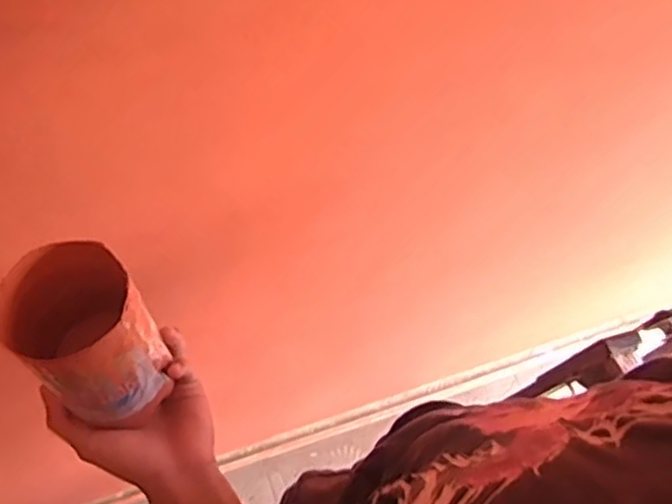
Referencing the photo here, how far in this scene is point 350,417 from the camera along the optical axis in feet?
6.262

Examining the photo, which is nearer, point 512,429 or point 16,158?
point 512,429

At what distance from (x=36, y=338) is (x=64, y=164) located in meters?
0.287

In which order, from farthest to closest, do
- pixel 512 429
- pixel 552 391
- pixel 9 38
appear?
pixel 552 391
pixel 9 38
pixel 512 429

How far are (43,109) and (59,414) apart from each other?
254mm

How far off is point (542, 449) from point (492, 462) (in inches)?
1.04

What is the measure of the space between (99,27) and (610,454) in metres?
0.440

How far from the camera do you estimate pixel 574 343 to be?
2.028 metres

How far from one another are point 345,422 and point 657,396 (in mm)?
1628

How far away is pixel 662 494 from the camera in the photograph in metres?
0.248

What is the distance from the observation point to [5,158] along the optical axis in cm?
58.2

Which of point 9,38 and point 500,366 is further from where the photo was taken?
point 500,366

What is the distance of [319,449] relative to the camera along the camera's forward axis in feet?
5.974

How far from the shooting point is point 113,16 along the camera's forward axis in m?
0.492

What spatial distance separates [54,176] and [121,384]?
11.47 inches

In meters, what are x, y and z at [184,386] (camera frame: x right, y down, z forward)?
(-0.120, 0.106, 0.521)

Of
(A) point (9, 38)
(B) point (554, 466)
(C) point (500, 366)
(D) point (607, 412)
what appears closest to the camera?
(B) point (554, 466)

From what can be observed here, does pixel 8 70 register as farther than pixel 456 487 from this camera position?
Yes

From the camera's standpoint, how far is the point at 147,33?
1.742 ft

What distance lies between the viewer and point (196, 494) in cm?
48.6

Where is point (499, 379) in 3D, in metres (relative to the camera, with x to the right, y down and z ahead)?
(0.484, 0.380, 2.002)

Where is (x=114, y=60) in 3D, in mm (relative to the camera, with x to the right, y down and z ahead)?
(-180, -156, 538)

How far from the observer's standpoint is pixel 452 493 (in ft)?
1.073
